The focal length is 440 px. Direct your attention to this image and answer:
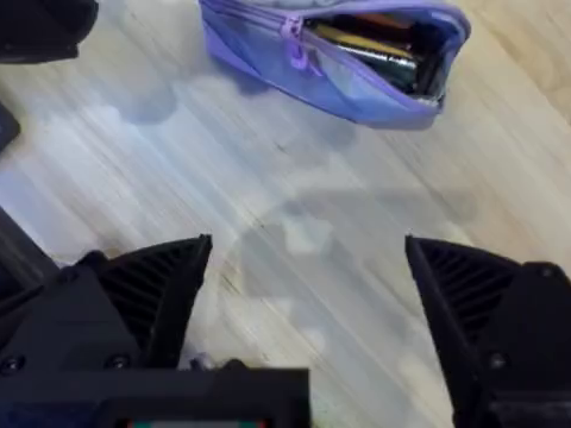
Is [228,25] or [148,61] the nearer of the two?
[228,25]

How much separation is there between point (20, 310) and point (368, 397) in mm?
311

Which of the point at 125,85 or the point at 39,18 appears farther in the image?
the point at 125,85

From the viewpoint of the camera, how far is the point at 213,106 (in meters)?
0.411

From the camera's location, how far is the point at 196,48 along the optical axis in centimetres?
40.6

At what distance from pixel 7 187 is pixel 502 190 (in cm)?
47.3

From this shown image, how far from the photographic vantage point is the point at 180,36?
407 millimetres

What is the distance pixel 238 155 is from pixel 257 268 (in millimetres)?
110

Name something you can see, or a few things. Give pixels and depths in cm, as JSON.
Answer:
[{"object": "pens", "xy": [376, 43], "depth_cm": 35.1}]

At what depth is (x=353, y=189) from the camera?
408 mm

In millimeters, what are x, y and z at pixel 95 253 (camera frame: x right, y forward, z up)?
(-181, 425, -38)

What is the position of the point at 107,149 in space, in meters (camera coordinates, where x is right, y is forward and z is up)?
(-0.169, 0.422, 0.062)

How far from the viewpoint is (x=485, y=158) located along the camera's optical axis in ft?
1.301

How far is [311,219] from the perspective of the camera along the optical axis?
41.4 centimetres

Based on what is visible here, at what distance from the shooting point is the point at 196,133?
414 mm

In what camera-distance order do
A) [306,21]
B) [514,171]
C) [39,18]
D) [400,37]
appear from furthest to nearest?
[514,171] → [400,37] → [306,21] → [39,18]

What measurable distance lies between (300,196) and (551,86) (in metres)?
0.252

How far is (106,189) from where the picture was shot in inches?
16.78
